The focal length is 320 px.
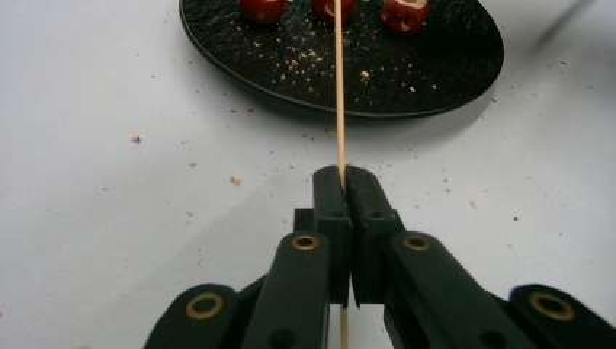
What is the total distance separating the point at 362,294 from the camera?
0.256ft

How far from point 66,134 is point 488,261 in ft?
0.676

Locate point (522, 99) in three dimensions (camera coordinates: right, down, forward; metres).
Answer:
(0.142, -0.050, 0.207)

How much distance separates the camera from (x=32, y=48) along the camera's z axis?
183mm

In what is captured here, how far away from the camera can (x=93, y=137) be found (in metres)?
0.153

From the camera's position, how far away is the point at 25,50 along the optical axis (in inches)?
7.17

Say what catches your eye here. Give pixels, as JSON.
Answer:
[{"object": "stick", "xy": [337, 87]}]

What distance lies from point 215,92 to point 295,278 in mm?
145

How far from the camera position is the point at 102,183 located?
139 millimetres

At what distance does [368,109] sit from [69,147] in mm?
144

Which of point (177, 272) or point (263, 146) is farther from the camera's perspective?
point (263, 146)

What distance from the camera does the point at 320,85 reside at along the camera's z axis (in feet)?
0.563

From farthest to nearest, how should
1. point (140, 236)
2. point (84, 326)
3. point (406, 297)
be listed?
1. point (140, 236)
2. point (84, 326)
3. point (406, 297)

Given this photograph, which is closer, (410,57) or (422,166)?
(422,166)

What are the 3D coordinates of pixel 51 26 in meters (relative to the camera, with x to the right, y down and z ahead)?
(-0.161, -0.093, 0.196)

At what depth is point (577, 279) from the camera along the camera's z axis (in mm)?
138

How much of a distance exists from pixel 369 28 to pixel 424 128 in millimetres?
90

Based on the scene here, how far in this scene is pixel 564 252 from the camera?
0.145 m
